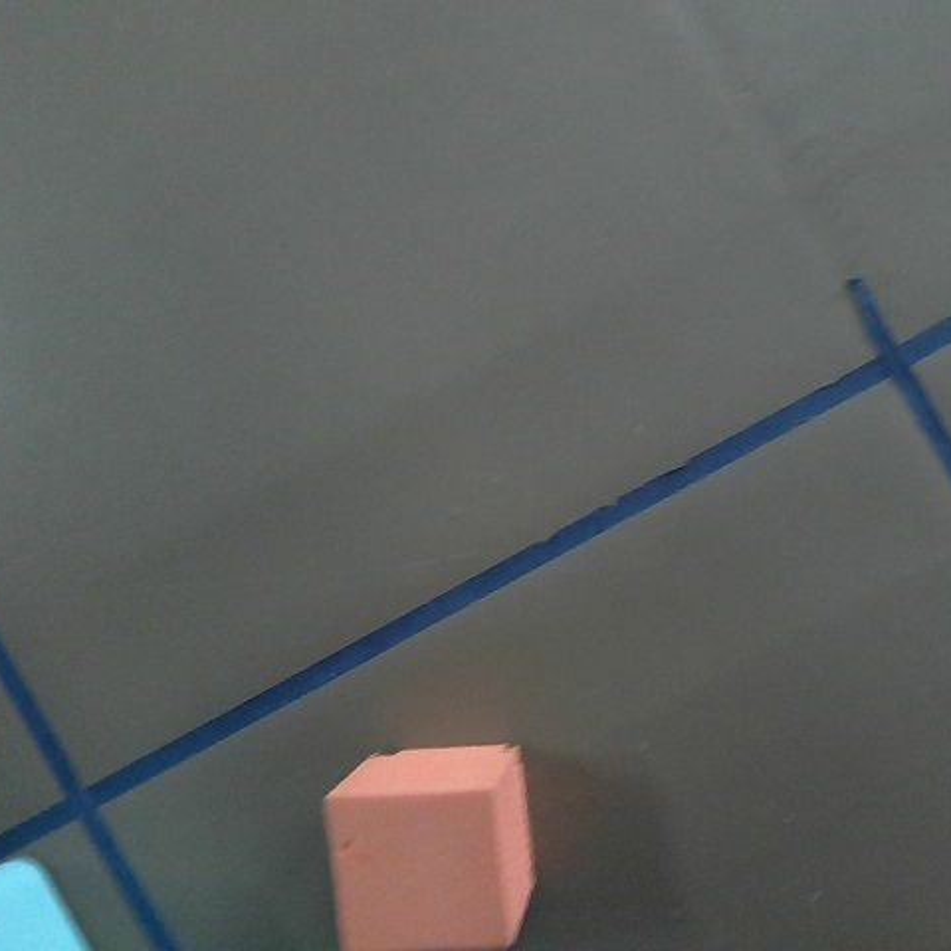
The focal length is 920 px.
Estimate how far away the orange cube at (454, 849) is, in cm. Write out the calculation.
True size ≈ 7.6 cm
Edge pixels: (330, 859), (530, 843)
Size in the image = √((530 - 330)² + (859 - 843)²) = 201 px
Depth = focal length × true size / size in the image = 920 × 7.6 / 201 = 34.8 cm
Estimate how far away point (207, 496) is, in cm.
39.2
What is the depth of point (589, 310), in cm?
38.6
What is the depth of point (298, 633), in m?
0.391
